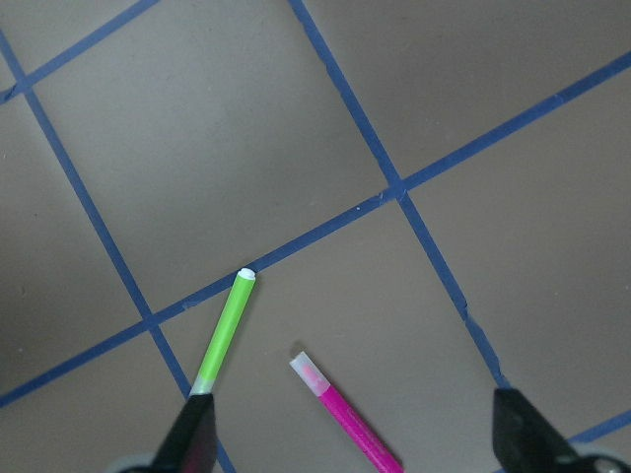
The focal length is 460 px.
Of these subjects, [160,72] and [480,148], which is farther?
[160,72]

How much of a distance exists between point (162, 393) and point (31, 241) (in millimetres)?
179

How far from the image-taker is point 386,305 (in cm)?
37.0

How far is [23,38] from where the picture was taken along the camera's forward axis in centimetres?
39.9

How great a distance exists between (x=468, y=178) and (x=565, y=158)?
0.07 metres

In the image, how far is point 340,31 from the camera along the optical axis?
363 mm

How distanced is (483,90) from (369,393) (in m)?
0.26

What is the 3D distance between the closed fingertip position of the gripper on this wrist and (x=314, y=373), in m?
0.22

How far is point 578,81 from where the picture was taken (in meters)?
0.34

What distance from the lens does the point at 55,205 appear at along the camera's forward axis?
0.40 meters

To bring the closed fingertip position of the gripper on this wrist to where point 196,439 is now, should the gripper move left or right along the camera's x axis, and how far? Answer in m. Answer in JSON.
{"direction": "left", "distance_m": 0.044}

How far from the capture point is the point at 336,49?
364 millimetres

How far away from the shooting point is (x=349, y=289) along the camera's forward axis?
14.68 inches

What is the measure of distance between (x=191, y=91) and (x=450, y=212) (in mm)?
233

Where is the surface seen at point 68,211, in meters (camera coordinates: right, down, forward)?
(-0.219, -0.022, 0.402)

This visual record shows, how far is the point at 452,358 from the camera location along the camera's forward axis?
1.196 feet

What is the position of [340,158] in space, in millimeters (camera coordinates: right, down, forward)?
(19, -63, 368)

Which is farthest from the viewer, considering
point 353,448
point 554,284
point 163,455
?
point 353,448

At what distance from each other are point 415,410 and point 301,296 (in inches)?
5.14

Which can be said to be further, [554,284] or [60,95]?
[60,95]

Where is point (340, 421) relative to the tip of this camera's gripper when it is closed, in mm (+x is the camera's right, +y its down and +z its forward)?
(7, 91, 209)

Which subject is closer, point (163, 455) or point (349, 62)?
point (163, 455)

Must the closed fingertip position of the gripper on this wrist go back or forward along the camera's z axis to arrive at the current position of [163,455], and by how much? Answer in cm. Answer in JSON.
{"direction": "back", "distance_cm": 5.0}

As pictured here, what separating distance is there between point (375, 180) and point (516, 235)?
0.381ft

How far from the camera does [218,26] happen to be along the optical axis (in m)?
0.38

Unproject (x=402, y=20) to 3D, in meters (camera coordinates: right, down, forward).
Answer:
(0.066, -0.168, 0.356)

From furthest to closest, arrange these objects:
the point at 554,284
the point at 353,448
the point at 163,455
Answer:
the point at 353,448 → the point at 554,284 → the point at 163,455
